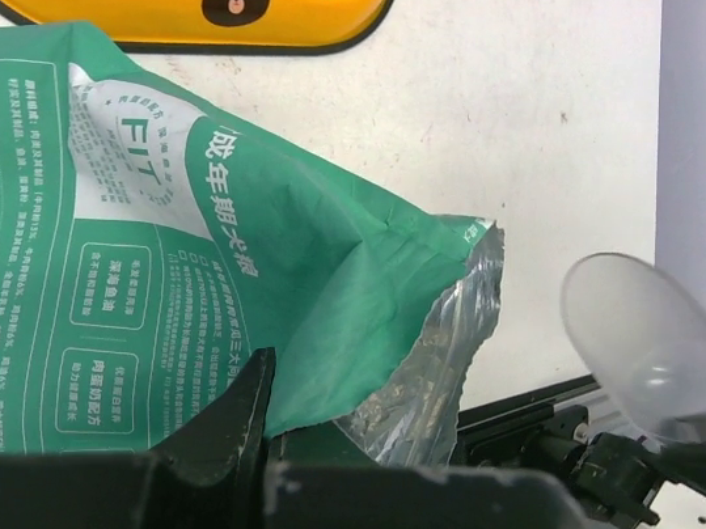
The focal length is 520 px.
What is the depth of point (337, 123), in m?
0.47
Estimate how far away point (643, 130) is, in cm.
65.3
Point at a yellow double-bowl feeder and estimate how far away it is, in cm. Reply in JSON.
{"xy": [208, 18], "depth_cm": 38.4}
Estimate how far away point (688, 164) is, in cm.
67.7
